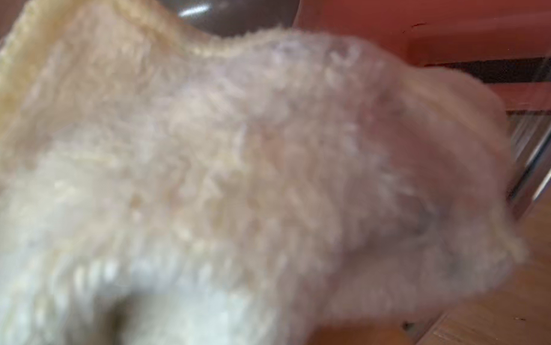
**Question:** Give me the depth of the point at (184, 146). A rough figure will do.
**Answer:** 6 cm

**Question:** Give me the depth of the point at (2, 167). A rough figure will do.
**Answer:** 6 cm

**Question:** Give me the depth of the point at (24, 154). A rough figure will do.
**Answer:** 6 cm

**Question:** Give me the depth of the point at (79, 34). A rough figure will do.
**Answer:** 7 cm

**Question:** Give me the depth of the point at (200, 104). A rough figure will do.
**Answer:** 6 cm

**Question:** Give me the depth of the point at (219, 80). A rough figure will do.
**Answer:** 7 cm

